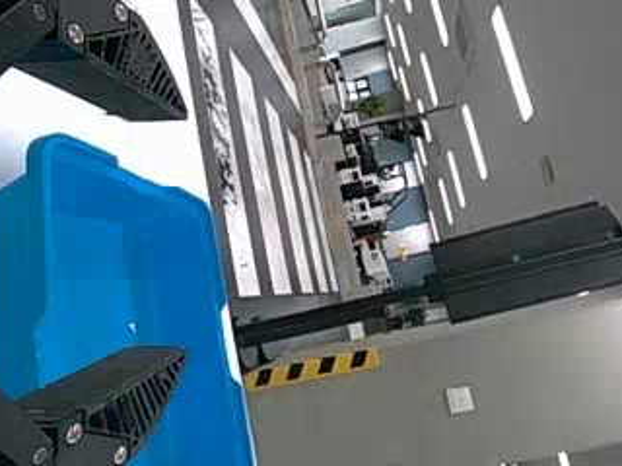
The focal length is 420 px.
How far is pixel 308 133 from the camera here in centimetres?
706.9

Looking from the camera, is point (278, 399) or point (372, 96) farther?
point (372, 96)

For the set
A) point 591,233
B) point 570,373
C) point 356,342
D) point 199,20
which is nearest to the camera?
point 591,233

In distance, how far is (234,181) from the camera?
3.138 m

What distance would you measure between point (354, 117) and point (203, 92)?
5.085m

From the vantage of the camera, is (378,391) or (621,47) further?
(621,47)

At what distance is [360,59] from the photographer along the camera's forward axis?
24.822 feet

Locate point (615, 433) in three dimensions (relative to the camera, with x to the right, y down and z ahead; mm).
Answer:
(1533, 1017, 2018)

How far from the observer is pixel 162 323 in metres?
0.461

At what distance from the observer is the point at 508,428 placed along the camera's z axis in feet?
7.010

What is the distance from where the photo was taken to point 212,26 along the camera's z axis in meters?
3.484

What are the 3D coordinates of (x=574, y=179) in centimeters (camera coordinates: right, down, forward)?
(236.3, -48.1, 361.8)

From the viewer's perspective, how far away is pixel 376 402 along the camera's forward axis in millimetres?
2313

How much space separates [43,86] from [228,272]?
231.1 centimetres

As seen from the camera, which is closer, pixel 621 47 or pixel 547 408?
pixel 547 408

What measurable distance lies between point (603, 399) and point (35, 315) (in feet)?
8.435

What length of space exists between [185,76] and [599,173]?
138.34 inches

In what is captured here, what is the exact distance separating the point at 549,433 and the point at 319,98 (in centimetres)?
660.2

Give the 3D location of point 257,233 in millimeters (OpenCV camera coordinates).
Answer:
(-416, 7, 3370)

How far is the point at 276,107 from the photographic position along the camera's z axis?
525.3 cm

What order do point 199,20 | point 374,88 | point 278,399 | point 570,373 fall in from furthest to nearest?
1. point 374,88
2. point 199,20
3. point 278,399
4. point 570,373

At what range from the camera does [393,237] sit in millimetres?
9022

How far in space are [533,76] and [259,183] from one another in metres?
2.828
